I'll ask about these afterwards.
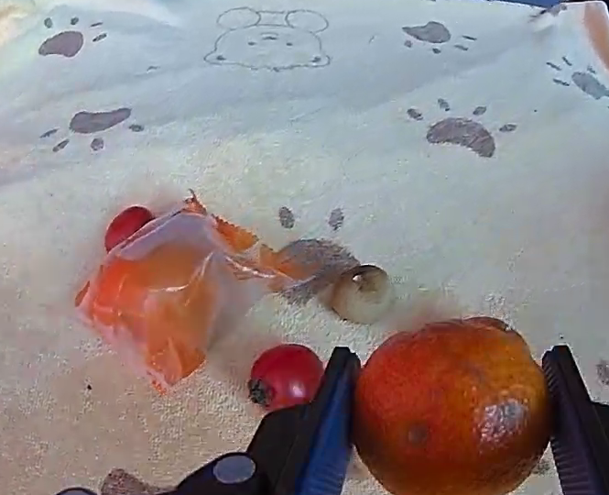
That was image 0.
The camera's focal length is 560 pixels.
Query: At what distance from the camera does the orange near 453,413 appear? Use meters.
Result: 0.092 m
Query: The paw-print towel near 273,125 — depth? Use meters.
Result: 0.345 m
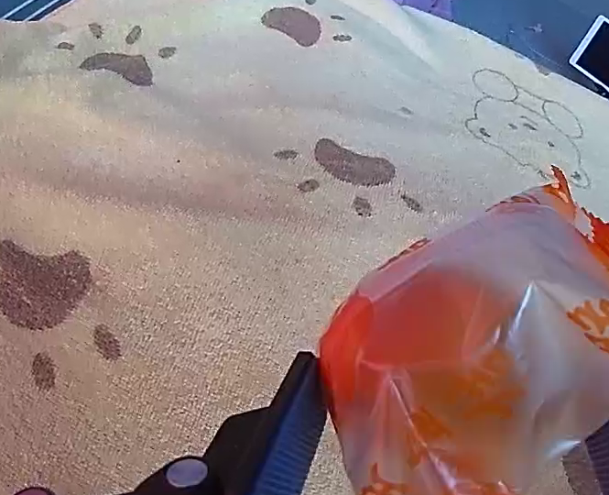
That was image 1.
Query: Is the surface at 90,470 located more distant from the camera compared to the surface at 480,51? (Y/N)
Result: N
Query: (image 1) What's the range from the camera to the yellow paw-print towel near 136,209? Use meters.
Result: 0.227 m
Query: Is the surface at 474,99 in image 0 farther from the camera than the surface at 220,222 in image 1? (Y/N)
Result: Y
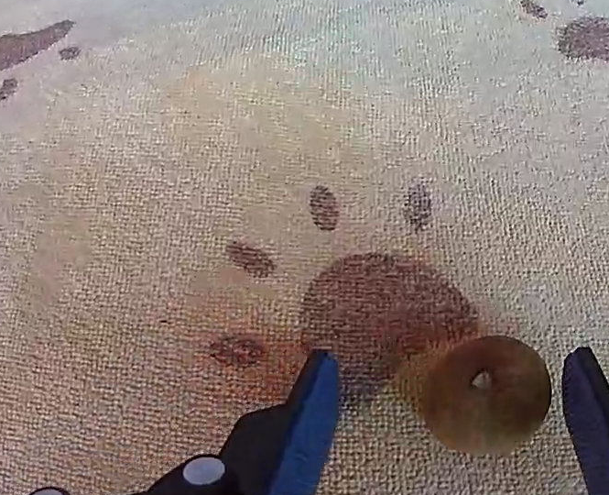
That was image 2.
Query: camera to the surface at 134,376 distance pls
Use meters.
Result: 0.136 m
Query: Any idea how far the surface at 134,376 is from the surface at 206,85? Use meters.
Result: 0.095 m
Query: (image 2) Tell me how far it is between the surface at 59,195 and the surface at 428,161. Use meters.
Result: 0.114 m
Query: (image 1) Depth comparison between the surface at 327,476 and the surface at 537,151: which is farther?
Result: The surface at 537,151
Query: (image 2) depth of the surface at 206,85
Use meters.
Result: 0.180 m
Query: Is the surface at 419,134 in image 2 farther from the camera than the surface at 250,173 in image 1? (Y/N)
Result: N
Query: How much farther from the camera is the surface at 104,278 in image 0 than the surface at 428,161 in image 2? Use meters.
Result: 0.056 m
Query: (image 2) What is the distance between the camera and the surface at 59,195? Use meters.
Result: 0.162 m
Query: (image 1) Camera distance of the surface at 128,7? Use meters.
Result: 0.325 m
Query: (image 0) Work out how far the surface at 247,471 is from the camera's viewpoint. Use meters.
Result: 0.078 m
